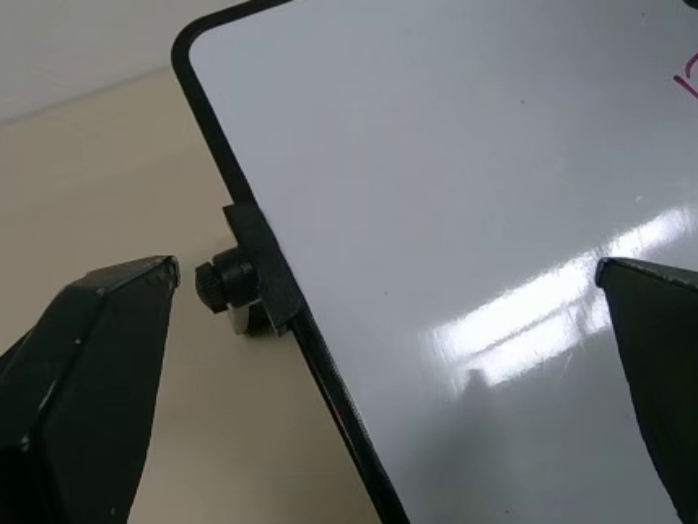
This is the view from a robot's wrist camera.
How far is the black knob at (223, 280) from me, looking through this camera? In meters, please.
0.148 m
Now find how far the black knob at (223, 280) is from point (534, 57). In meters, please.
0.108 m
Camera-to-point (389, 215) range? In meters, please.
0.162 m
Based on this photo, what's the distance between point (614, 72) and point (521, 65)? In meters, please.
0.027 m
